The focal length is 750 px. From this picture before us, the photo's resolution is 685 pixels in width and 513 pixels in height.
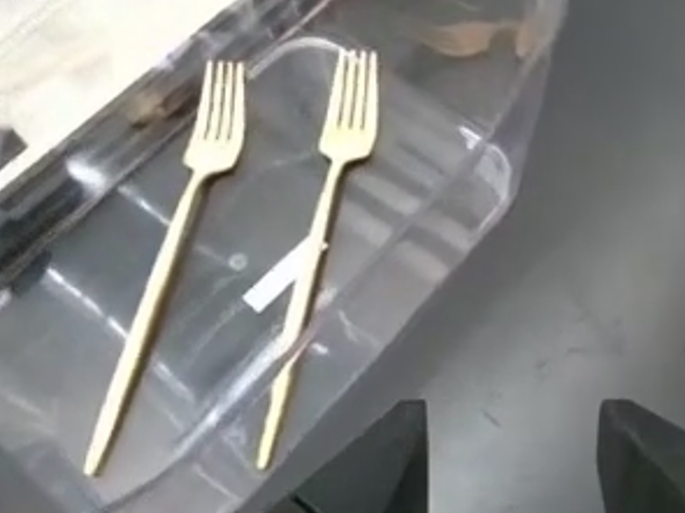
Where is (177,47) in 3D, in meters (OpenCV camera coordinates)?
(-0.075, -0.097, 0.370)

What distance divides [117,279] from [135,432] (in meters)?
0.07

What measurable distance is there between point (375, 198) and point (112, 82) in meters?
0.13

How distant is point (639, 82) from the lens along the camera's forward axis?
344 mm

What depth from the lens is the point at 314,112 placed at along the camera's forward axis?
363 mm

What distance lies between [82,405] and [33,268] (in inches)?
2.84

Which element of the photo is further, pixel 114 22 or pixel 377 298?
pixel 114 22

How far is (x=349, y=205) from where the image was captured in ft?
1.11

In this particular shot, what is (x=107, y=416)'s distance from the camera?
1.019 feet

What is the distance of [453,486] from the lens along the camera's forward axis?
10.85 inches

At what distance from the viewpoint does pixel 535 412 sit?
0.28 metres

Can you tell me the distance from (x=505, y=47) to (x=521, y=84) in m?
0.03

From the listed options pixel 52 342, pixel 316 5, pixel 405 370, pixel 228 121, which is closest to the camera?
pixel 405 370

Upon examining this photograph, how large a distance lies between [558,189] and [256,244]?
134mm

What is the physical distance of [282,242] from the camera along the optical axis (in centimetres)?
33.4

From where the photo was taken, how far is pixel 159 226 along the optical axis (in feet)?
1.15

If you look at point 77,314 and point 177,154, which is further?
point 177,154

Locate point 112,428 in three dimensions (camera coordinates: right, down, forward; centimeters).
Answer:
(-9.0, 6.8, 30.8)

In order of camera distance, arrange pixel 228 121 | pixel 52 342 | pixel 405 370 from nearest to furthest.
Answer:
pixel 405 370, pixel 52 342, pixel 228 121

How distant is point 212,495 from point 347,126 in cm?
17.1

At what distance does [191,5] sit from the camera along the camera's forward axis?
0.37 meters

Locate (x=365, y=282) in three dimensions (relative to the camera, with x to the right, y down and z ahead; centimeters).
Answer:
(1.1, 1.1, 32.0)

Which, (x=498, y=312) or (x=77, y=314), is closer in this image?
(x=498, y=312)
